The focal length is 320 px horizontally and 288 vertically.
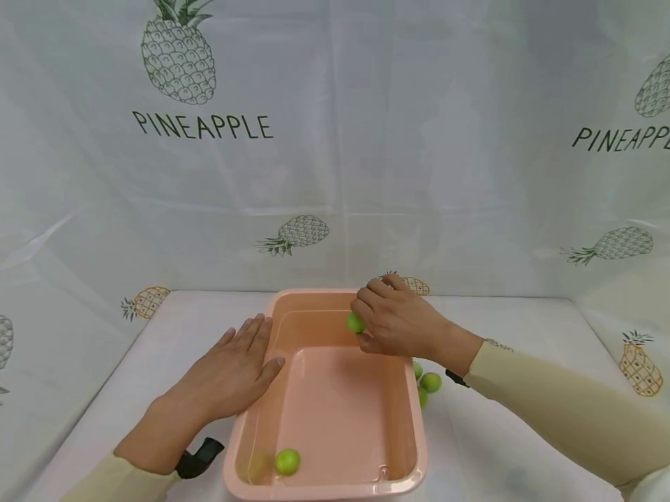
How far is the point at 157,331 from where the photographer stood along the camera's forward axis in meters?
0.727

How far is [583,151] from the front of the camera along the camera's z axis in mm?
426

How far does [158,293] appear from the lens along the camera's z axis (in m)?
0.785

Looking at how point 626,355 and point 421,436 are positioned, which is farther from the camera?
point 626,355

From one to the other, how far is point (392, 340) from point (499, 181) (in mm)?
332

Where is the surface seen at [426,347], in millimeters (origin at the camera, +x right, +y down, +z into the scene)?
(115, 135, 392)

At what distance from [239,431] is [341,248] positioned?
1.225ft

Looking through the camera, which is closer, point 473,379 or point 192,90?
point 473,379

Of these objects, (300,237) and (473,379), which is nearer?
(473,379)

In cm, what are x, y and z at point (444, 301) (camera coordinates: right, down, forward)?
(27.1, 13.9, 76.5)

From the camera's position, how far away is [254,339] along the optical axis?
46.9 cm

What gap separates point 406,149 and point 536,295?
1.764ft

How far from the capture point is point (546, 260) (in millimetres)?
627

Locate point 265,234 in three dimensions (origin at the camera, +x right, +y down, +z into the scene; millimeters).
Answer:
(-129, -35, 617)

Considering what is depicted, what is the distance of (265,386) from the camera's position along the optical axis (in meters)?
0.415

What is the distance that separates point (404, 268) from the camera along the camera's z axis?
0.685 metres

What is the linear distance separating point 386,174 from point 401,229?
0.137 m

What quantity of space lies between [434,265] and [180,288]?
0.604 meters

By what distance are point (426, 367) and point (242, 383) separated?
0.353 metres

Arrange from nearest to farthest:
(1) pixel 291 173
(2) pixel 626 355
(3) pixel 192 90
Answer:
(3) pixel 192 90, (1) pixel 291 173, (2) pixel 626 355

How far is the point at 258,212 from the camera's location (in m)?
0.576

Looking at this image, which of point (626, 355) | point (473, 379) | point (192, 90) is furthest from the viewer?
point (626, 355)

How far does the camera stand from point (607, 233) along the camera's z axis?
545mm
